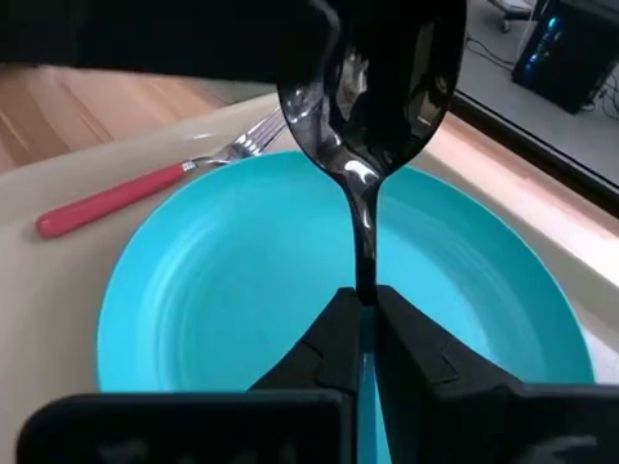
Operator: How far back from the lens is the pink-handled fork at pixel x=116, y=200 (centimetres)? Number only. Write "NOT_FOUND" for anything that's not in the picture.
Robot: 27.8
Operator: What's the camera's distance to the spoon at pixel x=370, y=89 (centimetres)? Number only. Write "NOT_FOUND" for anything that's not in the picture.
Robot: 10.7
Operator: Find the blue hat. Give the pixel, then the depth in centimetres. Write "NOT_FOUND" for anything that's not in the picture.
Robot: NOT_FOUND
